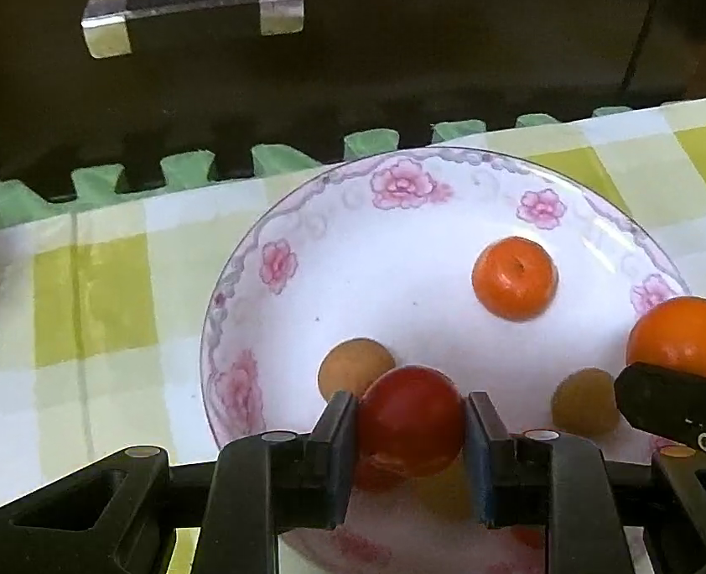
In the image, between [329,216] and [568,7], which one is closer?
[329,216]

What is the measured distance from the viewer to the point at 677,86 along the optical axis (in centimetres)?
32.5

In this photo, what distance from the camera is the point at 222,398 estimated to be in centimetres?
20.0

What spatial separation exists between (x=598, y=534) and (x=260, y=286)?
178 millimetres

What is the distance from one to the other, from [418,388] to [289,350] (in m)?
0.093

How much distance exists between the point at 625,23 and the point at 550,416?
0.209 meters

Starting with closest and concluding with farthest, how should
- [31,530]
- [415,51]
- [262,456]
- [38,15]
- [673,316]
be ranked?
1. [31,530]
2. [262,456]
3. [673,316]
4. [38,15]
5. [415,51]

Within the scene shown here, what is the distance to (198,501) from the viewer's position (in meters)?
0.097

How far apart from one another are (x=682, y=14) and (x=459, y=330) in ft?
0.708

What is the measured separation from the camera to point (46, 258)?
0.264 metres

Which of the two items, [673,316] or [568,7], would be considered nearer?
[673,316]

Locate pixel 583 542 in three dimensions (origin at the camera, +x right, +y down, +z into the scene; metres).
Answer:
(0.028, 0.032, 0.070)

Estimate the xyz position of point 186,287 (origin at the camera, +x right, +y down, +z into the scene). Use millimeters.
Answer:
(-71, 0, 260)

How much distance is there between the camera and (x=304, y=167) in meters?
0.301

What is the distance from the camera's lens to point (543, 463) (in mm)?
106

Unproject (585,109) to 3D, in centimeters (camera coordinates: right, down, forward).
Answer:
(13.2, -10.2, 33.2)

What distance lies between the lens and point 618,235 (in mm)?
244

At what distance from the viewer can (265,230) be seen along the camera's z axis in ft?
0.778

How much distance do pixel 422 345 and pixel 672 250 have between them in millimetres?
138

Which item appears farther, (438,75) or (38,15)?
(438,75)

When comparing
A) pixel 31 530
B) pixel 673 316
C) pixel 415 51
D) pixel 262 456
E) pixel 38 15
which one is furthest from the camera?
pixel 415 51

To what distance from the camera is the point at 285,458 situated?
0.364 ft

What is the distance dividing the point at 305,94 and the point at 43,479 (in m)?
0.207
